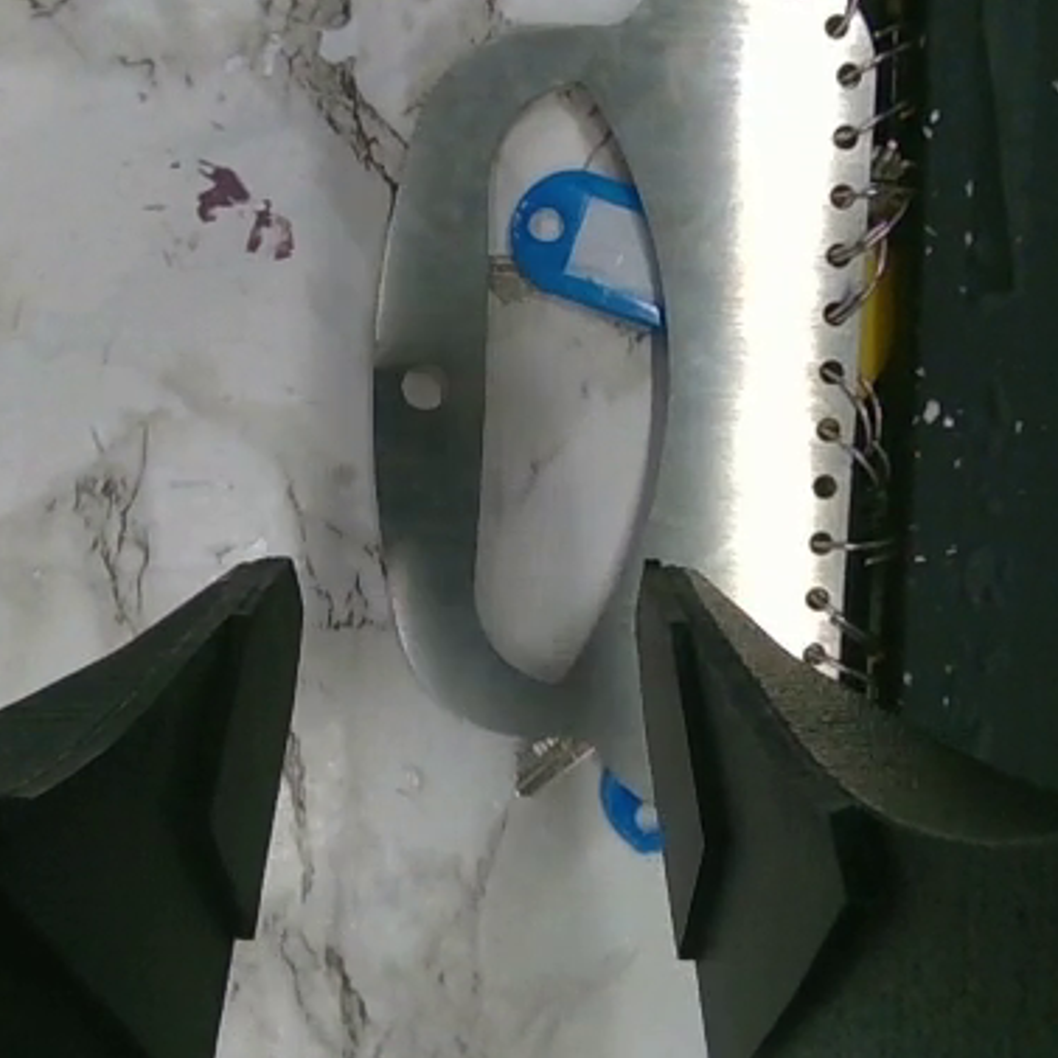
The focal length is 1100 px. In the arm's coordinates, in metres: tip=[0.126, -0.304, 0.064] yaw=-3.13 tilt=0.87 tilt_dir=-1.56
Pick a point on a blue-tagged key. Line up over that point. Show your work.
Blue-tagged key: pixel (554, 209)
Going straight down, the gripper lands at: (479, 557)
Error right in the image ≈ 0.013 m
Error up in the image ≈ 0.062 m
Image right, in the arm's axes = (cos(yaw), sin(yaw)) = (cos(-3.13), sin(-3.13)) = (-1.000, -0.012)
Image up, in the arm's axes = (-sin(yaw), cos(yaw)) = (0.012, -1.000)
Move = error right × image right + error up × image up = 0.013 × (-1.000, -0.012) + 0.062 × (0.012, -1.000) = (-0.012, -0.062) m
Target = tip + move = (0.126, -0.304) + (-0.012, -0.062) = (0.114, -0.366) m
Length of the move = √((-0.012)² + (-0.062)²) = 0.063 m
Lined up to begin with (within 0.02 m)? 0.063 ≥ 0.02, so no
